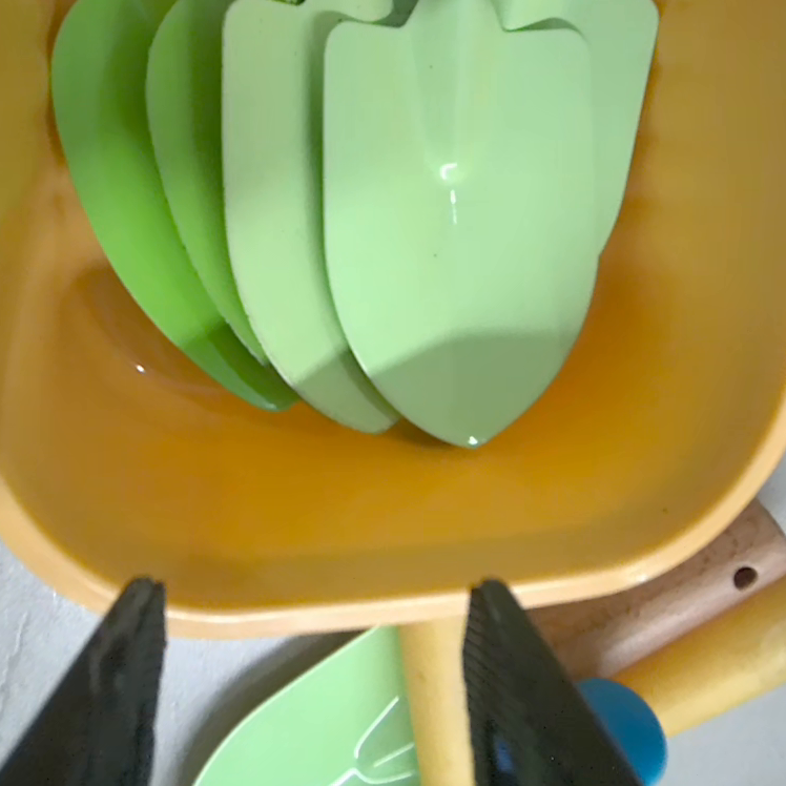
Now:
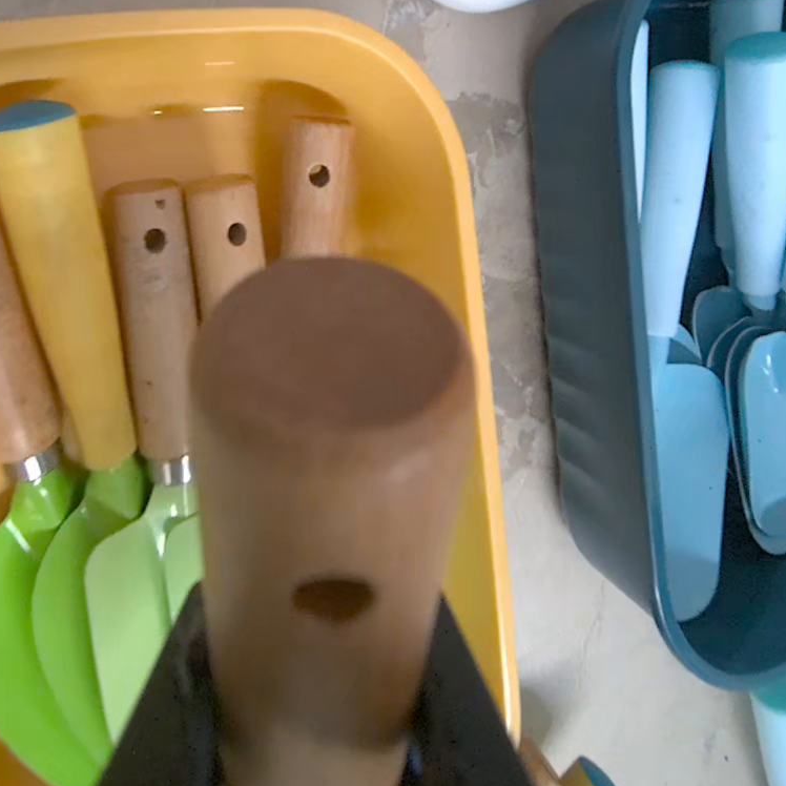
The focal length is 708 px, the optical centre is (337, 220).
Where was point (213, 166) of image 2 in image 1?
out of view
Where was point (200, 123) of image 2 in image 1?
out of view
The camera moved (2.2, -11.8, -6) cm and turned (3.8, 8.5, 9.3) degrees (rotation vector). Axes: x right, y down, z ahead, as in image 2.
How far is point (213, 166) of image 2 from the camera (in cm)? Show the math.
In image 1: out of view, so can't triangulate
Estimated depth: about 23.3 cm
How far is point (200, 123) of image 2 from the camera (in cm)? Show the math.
In image 1: out of view, so can't triangulate
Estimated depth: about 23.1 cm
